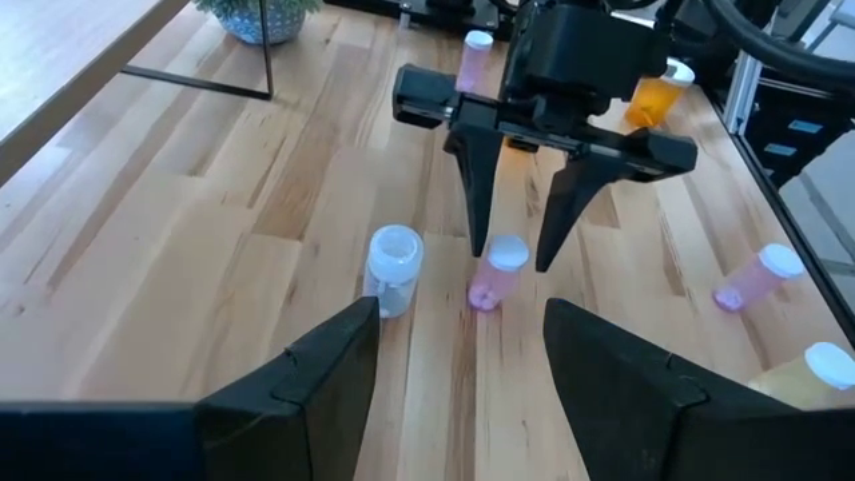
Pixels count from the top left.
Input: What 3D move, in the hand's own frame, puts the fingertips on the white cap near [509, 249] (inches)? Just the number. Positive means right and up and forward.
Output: 1.6, -1.6, 6.4
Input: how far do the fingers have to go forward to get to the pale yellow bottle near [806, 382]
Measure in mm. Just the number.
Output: 132
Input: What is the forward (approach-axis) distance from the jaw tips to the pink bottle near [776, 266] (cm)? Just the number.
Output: 19.5
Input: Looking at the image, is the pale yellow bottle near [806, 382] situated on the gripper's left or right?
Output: right
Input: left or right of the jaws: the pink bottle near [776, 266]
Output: right
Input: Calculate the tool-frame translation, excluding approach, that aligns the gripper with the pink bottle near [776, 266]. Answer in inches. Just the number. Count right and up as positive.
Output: 9.6, -2.7
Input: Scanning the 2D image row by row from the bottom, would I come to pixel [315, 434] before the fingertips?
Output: Yep
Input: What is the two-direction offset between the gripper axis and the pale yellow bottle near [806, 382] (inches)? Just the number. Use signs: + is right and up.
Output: 9.1, -4.8
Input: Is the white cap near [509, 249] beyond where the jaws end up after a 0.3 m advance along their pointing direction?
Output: Nope
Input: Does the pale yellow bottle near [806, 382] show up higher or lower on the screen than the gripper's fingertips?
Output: Lower
